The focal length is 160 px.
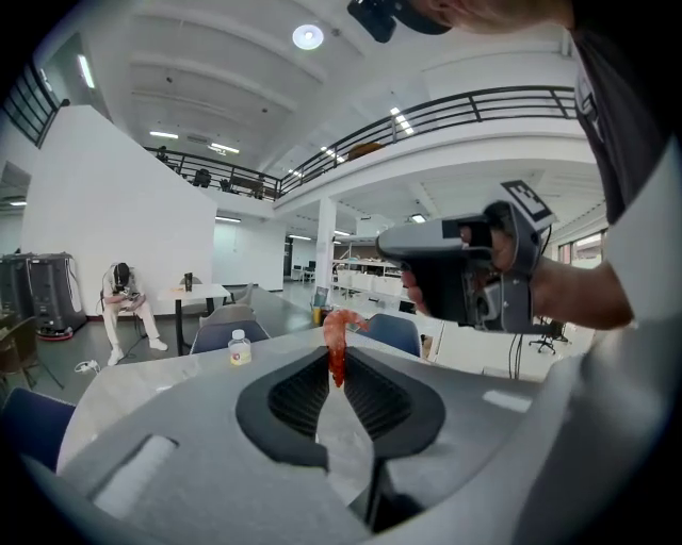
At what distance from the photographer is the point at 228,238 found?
466.8cm

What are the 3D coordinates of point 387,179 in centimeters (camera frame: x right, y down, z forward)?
(68.3, -128.1, 202.1)

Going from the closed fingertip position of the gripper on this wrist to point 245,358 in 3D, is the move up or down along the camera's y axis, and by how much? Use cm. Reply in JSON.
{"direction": "down", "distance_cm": 24.2}

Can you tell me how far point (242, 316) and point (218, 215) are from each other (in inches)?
189.12

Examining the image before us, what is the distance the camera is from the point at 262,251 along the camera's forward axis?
18.080 ft

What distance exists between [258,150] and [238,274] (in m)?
5.397

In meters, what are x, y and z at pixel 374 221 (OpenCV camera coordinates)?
(0.535, -0.725, 2.296)

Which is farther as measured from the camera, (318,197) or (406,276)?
(318,197)

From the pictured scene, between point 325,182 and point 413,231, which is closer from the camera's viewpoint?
point 413,231

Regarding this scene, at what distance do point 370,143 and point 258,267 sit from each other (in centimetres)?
509.6

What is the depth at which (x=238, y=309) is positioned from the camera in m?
1.067

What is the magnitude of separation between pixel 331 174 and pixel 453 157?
76.21 inches

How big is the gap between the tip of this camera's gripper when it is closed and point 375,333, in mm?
872

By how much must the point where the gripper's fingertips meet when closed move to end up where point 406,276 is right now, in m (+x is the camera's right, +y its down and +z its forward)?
(0.063, -0.048, 0.051)

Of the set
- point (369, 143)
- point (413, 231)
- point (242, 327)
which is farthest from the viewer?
point (369, 143)

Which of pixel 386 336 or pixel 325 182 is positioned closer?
pixel 386 336

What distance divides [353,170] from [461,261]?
2.706 m

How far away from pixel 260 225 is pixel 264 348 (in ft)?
18.673

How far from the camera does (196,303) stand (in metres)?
1.634

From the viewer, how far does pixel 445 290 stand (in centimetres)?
14.6

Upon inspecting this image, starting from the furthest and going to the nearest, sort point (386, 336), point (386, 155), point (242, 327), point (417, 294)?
1. point (386, 155)
2. point (386, 336)
3. point (242, 327)
4. point (417, 294)

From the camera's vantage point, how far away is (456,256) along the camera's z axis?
11.8cm

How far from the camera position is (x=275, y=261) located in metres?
5.888

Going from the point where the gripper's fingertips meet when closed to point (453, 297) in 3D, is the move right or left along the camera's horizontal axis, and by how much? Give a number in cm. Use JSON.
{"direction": "right", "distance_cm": 10.9}

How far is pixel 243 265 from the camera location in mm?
5085

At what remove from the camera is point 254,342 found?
26.10 inches

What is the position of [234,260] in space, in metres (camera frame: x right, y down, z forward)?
(-3.487, -0.352, 4.881)
